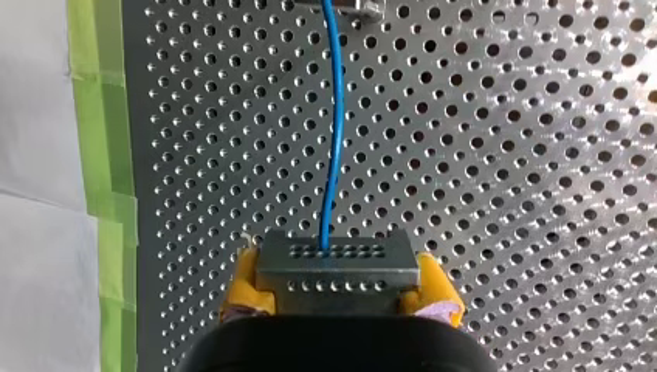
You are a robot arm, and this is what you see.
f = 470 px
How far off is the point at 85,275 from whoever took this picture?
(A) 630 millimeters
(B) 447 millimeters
(B)
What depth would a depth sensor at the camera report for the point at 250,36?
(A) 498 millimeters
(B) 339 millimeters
(B)
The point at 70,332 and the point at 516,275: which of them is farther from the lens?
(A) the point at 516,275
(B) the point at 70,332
(B)
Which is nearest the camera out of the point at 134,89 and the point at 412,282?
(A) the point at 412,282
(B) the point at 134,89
(A)
